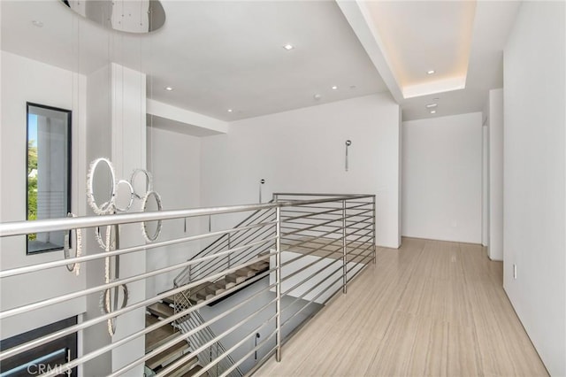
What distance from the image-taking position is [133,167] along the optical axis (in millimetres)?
3932

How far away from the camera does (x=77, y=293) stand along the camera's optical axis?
769 mm

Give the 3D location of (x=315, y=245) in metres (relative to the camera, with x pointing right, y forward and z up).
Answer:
(0.59, 4.84, -1.04)

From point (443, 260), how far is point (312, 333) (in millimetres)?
2893

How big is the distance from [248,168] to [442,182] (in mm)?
4315

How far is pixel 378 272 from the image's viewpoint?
3.38 metres

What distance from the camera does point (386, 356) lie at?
175cm

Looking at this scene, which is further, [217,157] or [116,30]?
[217,157]

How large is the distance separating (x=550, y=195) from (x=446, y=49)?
2465 mm

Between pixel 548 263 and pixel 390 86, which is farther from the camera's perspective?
pixel 390 86

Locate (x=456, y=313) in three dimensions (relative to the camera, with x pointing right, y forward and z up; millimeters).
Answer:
(1510, 2312, -1088)

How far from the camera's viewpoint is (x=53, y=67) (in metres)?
3.96

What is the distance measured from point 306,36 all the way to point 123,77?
2763 mm

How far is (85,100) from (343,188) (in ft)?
15.4

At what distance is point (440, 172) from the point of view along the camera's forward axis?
532cm

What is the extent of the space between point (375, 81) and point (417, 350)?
3.86 meters

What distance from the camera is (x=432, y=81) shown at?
4.16 m

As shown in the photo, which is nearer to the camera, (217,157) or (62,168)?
(62,168)

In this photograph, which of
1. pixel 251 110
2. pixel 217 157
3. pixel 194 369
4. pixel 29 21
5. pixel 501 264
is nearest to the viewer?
pixel 29 21

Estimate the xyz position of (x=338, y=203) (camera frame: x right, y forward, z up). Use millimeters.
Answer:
(1135, 5461, -318)

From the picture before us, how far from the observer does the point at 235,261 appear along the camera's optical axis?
20.7ft

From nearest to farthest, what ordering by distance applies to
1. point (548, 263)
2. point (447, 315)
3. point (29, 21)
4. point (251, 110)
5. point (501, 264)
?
1. point (548, 263)
2. point (447, 315)
3. point (29, 21)
4. point (501, 264)
5. point (251, 110)

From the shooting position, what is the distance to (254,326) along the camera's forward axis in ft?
18.9
